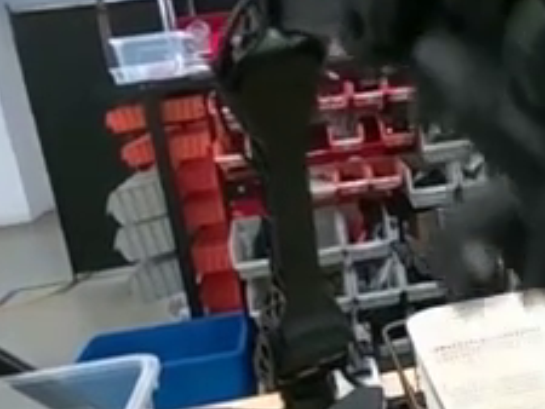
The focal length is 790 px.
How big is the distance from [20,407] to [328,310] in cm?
30.1

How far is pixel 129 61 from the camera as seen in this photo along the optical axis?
125.46 inches

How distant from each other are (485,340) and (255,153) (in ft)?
0.903

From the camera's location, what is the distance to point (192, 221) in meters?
3.160

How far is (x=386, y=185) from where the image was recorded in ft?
8.231

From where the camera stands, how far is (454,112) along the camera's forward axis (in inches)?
15.26

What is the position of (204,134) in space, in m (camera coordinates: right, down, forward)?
(-0.235, -0.254, 3.056)

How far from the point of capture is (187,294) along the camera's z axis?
3.266m

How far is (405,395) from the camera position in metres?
0.853

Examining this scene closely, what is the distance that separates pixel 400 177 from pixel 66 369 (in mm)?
1865

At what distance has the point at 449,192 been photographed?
242.0cm

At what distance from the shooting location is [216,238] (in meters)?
3.148

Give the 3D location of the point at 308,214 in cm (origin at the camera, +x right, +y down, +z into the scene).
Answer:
(3.6, 1.0, 71.8)

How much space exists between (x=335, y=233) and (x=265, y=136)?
1.929 m

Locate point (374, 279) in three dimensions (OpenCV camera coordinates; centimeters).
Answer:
(34.4, 25.1, 258.5)

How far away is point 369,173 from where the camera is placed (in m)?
2.557
